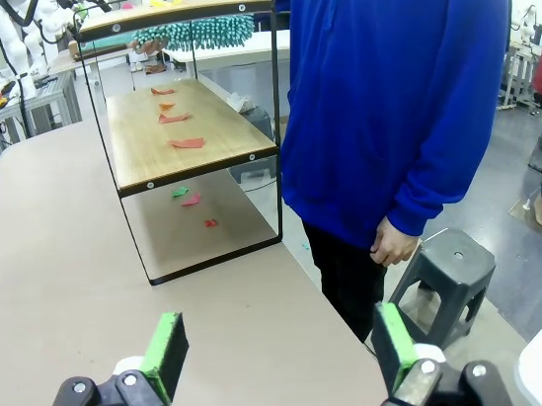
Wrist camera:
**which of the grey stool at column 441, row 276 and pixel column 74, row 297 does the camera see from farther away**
the grey stool at column 441, row 276

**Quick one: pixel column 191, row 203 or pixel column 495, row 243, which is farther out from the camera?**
pixel column 495, row 243

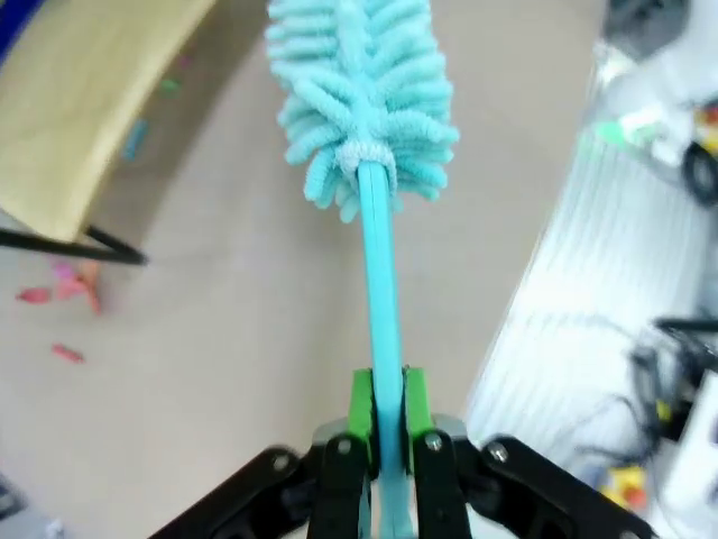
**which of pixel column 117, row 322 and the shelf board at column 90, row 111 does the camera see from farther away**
pixel column 117, row 322

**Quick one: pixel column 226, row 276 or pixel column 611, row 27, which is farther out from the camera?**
pixel column 611, row 27

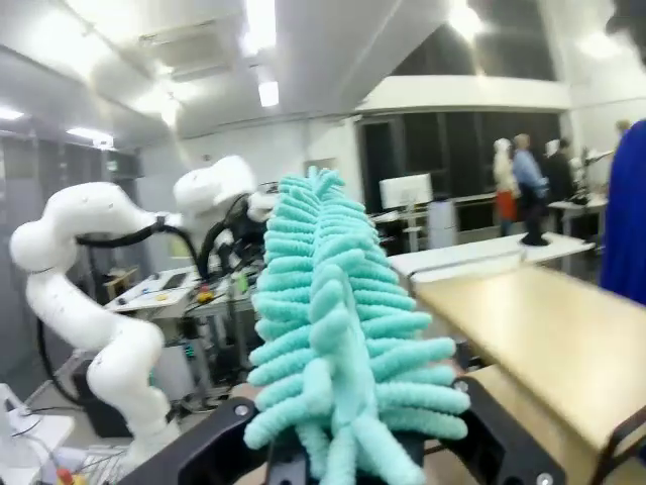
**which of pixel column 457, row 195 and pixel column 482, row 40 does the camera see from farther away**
pixel column 457, row 195

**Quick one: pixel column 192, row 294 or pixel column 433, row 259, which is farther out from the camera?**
pixel column 192, row 294

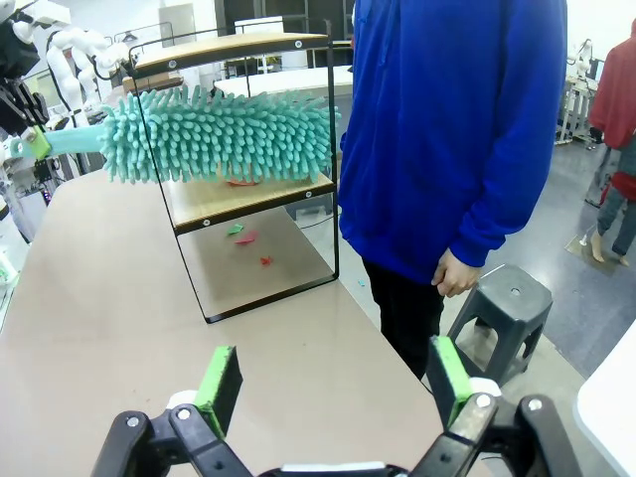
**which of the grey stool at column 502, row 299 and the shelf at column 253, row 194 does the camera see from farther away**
the grey stool

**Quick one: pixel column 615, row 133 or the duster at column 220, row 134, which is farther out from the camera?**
pixel column 615, row 133

